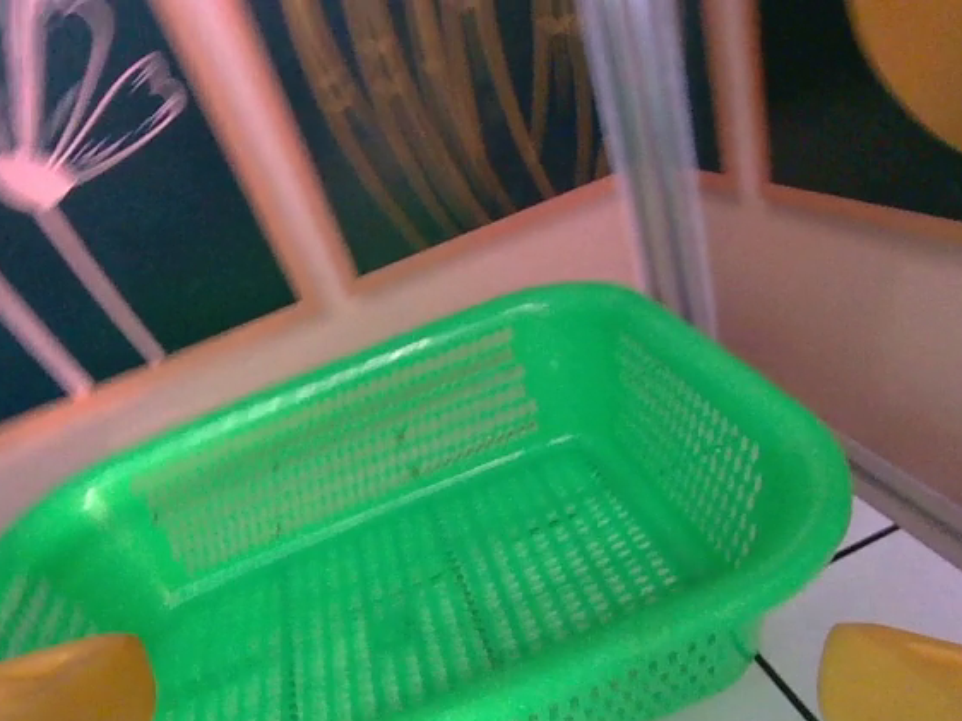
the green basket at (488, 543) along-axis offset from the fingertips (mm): 233
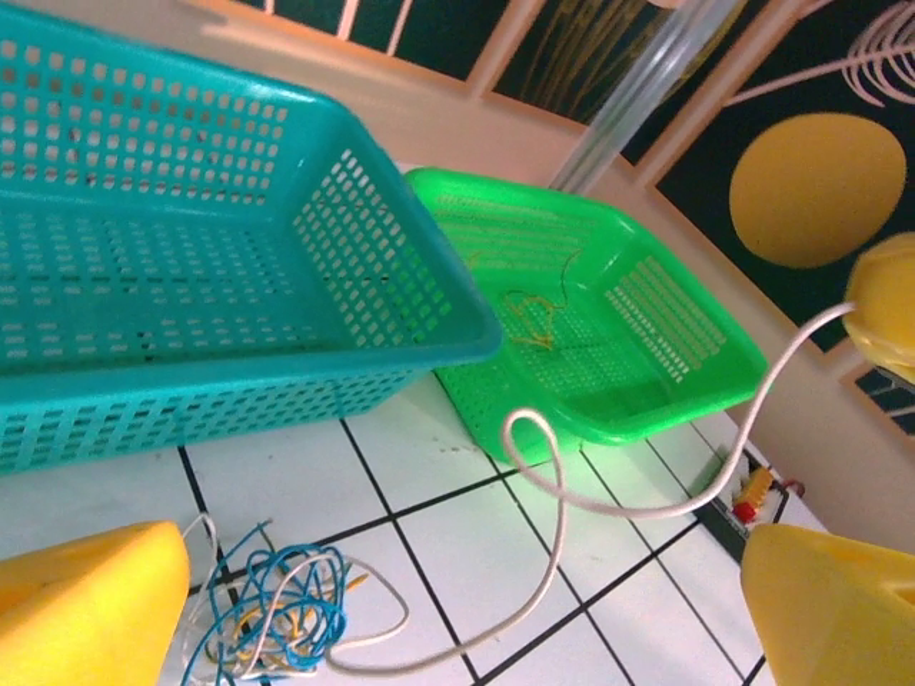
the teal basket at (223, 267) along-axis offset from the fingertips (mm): 312
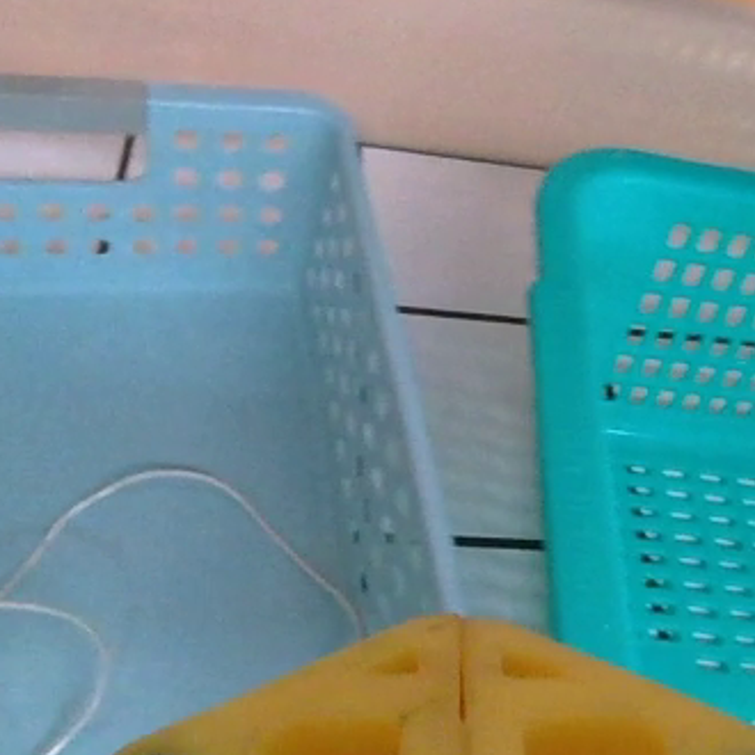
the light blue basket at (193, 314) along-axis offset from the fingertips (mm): 232
